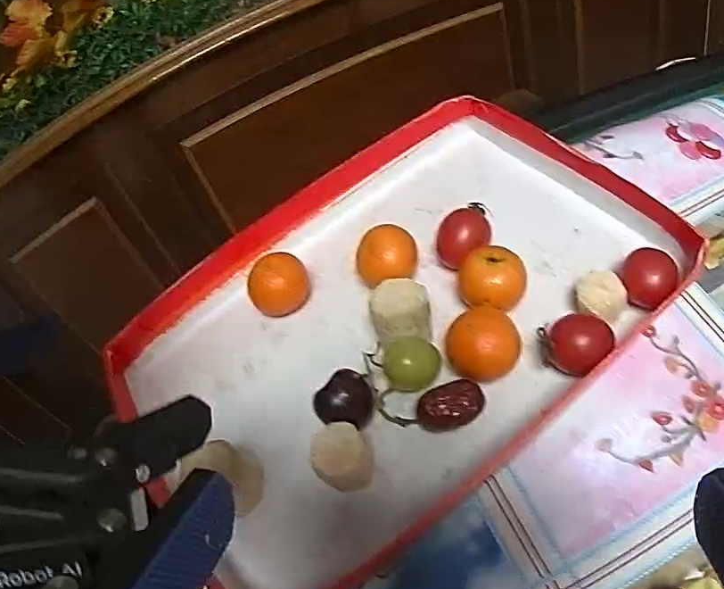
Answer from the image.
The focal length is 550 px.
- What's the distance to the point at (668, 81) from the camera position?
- 0.384 metres
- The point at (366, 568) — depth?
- 0.198 metres
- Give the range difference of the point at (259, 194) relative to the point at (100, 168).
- 0.170 metres
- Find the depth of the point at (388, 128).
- 1.091 metres
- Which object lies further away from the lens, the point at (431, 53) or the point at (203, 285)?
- the point at (431, 53)
